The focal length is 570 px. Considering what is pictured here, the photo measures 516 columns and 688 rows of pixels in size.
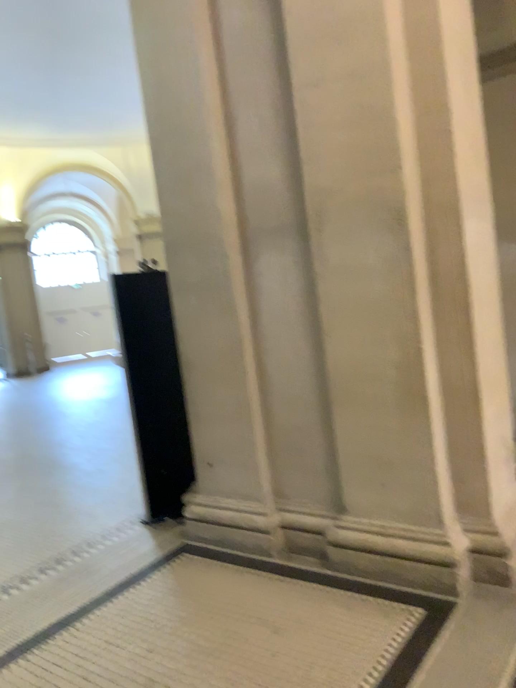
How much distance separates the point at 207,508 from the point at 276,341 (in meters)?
1.19

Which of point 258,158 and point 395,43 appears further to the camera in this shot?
point 258,158

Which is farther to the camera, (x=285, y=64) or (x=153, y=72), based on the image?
(x=153, y=72)

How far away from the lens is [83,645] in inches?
105

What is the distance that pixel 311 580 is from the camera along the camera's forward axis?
3014 millimetres

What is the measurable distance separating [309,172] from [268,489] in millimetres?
1855

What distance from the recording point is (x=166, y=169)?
11.3 ft

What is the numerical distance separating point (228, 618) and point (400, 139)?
2.40 meters

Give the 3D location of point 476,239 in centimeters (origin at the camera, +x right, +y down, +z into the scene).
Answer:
(107, -51, 282)

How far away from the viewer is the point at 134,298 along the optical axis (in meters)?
4.15

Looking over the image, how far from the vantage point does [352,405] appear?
9.69 ft

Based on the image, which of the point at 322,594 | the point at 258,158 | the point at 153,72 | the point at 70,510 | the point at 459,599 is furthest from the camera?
the point at 70,510

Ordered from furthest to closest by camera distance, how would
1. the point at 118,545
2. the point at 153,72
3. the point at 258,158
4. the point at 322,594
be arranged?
the point at 118,545, the point at 153,72, the point at 258,158, the point at 322,594

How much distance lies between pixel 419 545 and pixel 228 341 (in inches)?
59.8

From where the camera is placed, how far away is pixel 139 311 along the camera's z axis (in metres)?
4.15

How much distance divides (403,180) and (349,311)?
2.24 feet

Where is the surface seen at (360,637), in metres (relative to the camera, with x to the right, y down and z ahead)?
(0.44, 1.27, 2.45)

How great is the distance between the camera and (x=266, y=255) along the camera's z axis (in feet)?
10.7

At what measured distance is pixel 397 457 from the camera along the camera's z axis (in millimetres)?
2846

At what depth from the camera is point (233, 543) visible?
3434 mm

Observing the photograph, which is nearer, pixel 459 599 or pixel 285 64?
pixel 459 599

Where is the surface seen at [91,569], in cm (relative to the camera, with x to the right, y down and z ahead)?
(-102, 139, 346)

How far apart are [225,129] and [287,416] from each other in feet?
5.59
